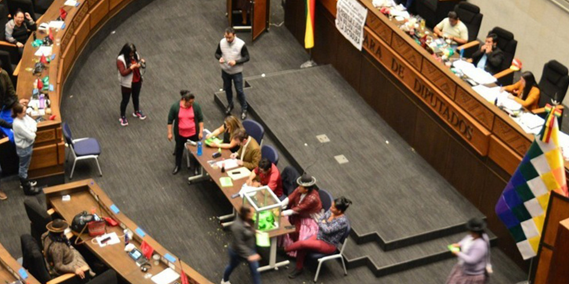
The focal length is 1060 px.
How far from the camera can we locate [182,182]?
1306 centimetres

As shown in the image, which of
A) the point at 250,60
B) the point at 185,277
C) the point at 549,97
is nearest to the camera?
the point at 185,277

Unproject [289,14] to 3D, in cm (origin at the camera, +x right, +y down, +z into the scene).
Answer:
(8, -198, 1641)

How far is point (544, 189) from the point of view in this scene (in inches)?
431

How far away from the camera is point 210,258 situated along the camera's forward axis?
1181 centimetres

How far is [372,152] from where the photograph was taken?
1335 centimetres

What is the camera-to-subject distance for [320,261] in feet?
37.4

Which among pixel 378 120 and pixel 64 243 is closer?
pixel 64 243

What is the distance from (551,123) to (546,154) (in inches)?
14.1

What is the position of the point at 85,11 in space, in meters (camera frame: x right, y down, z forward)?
(-2.93, -1.91, 15.54)

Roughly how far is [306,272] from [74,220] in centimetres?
259

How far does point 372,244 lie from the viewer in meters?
12.0

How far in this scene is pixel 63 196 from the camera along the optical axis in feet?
38.1

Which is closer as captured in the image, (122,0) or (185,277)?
(185,277)

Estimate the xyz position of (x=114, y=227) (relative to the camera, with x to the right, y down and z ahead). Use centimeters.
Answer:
(-180, 91, 1119)

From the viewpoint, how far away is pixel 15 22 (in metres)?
14.7

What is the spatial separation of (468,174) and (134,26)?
21.8 feet

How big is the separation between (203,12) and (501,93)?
635 cm

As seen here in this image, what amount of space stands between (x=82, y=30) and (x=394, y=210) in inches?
226

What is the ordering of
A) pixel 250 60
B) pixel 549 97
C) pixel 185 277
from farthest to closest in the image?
pixel 250 60, pixel 549 97, pixel 185 277

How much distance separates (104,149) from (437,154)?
13.9 ft

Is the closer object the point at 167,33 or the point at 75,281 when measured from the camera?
the point at 75,281

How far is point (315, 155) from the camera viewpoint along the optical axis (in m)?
13.2
